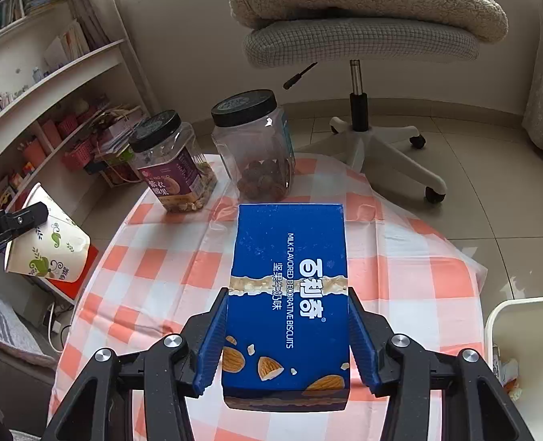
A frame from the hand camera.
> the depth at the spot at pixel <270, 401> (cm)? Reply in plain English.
The spot at pixel <270, 401> appears at a camera distance of 9 centimeters.
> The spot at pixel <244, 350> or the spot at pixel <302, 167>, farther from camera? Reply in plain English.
Of the two, the spot at pixel <244, 350> and the spot at pixel <302, 167>, the farther is the spot at pixel <302, 167>.
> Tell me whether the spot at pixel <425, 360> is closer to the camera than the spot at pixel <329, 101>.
Yes
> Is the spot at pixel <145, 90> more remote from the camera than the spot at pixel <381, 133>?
Yes
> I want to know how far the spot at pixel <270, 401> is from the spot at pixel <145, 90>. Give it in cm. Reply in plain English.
Measured in 3D, the distance from the spot at pixel <270, 401> to the spot at pixel <145, 90> is 142 centimeters.
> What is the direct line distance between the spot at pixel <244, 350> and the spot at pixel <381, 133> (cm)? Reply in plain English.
A string stretched from the spot at pixel <244, 350> to the spot at pixel <381, 133> would measure 78 centimeters.
